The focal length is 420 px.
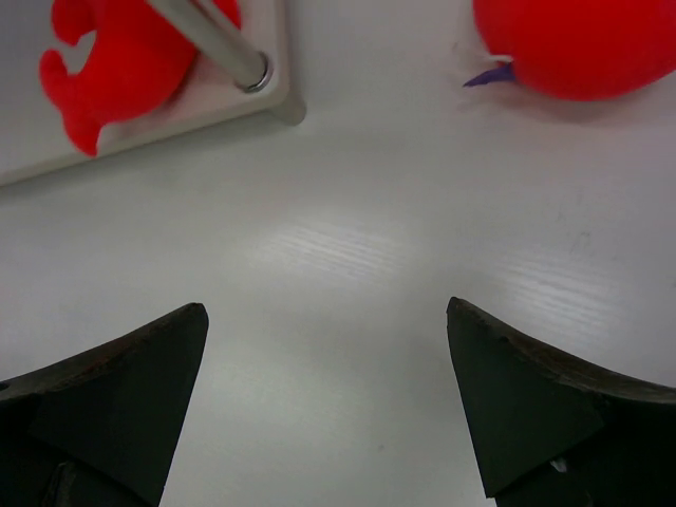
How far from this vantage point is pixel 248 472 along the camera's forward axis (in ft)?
1.064

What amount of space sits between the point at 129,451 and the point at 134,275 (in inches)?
12.67

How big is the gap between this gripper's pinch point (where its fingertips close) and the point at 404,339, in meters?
0.159

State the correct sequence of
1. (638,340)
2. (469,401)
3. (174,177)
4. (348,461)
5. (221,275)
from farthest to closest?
(174,177)
(221,275)
(348,461)
(638,340)
(469,401)

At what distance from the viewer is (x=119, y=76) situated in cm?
25.9

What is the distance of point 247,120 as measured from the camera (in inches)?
14.11

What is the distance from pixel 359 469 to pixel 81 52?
1.290ft

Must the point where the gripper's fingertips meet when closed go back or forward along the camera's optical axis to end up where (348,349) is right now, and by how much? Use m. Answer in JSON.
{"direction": "forward", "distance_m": 0.159}

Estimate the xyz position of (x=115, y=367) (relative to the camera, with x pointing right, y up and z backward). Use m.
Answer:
(-0.048, -0.024, -0.089)

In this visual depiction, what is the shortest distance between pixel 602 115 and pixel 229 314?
0.305 metres

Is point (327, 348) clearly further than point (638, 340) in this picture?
Yes

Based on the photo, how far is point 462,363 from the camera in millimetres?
130

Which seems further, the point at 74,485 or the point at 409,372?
the point at 409,372

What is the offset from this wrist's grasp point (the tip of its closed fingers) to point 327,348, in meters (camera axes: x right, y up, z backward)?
(-0.004, -0.049, -0.164)

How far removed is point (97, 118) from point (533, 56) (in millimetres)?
266

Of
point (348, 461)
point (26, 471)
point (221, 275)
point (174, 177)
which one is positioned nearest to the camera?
point (26, 471)

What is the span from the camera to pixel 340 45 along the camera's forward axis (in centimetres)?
33.6

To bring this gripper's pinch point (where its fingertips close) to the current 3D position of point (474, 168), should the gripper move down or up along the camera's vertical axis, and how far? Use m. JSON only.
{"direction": "up", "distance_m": 0.081}

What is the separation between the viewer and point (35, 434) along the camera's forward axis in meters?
0.066

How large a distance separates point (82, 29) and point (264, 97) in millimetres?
116

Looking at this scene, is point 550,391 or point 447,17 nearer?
point 550,391

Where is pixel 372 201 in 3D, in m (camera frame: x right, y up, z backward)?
(0.024, 0.041, -0.313)

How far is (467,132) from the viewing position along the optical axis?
29.5 cm

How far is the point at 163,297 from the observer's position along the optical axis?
0.369 metres

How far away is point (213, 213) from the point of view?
360 millimetres

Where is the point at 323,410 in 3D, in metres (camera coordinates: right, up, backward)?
(-0.012, -0.114, -0.309)

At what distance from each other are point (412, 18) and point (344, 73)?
65 millimetres
